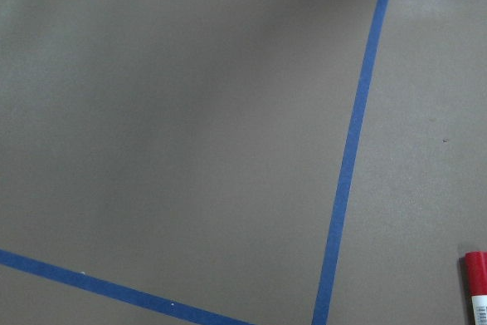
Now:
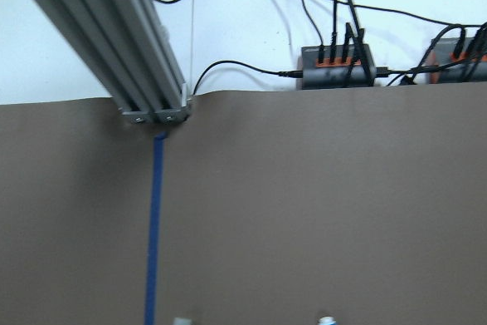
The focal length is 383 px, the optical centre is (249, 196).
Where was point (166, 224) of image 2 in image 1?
[383, 55]
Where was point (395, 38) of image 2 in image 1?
out of view
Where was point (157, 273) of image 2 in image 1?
[365, 97]
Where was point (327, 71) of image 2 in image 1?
out of view
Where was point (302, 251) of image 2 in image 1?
out of view
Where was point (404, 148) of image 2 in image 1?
out of view
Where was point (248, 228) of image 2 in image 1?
[476, 82]
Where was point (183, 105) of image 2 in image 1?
out of view
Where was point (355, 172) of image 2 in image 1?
out of view
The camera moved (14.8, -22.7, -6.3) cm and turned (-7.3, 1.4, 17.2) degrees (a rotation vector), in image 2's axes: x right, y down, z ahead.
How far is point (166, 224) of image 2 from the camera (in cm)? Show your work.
Match in image 1: (383, 55)
Lens distortion: small
Corrected for the turn = (383, 55) rotated by (7.3, -1.4, -17.2) degrees = (323, -36)
Parallax in y = -36 − 224 = -260 px
Pixels from centre = -36 − 196 = -232 px
Depth = (focal length × move down − pixels from centre × move ahead) / parallax = (383 × (-22.7) − (-232) × (-6.3)) / (-260) = (-8694.1 − 1461.6) / (-260) = -10155.7 / (-260) = 39.1 cm
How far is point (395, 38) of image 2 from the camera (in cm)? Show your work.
Match in image 1: out of view, so can't triangulate
Depth by eye ≈ 53.0 cm
